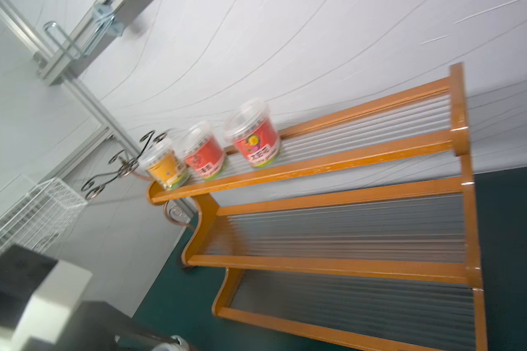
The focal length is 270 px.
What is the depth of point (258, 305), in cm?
60.7
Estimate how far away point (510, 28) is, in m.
0.398
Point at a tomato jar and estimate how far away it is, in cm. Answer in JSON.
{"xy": [249, 129], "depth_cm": 35.2}
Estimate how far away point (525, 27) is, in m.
0.391
